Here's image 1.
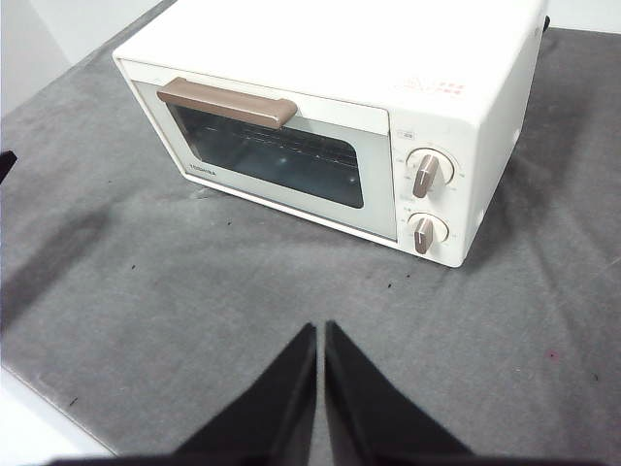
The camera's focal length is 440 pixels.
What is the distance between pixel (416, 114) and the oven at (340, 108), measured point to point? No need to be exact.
0.06 m.
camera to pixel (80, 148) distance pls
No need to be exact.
0.69 m.
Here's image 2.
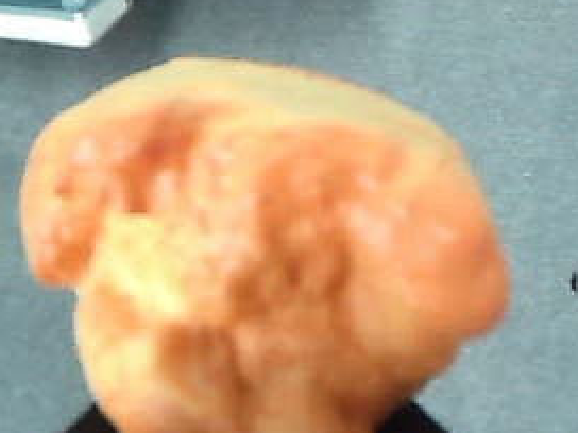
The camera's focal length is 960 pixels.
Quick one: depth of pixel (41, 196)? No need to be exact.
0.09 m.
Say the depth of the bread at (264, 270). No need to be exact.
0.08 m.
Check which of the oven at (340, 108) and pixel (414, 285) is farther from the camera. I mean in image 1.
Pixel (414, 285).
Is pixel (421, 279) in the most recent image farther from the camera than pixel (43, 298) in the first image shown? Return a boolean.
False
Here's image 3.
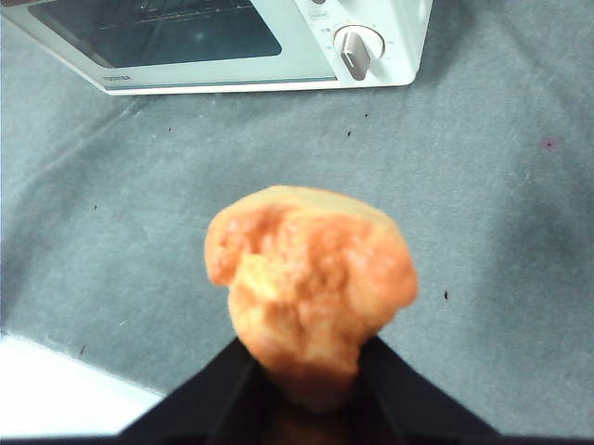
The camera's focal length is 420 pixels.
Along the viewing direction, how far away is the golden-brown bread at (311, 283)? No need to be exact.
0.08 m.
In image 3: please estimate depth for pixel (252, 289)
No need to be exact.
0.09 m.
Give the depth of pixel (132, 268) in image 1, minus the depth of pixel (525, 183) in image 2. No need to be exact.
0.21 m.
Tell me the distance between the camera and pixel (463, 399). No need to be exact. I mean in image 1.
0.37 m.
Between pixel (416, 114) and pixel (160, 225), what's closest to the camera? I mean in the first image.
Pixel (416, 114).
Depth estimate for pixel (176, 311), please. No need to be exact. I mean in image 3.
0.39 m.
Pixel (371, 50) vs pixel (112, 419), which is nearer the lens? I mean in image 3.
Pixel (371, 50).
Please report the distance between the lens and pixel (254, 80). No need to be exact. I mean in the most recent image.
0.39 m.
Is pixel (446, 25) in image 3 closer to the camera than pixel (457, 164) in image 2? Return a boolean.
False
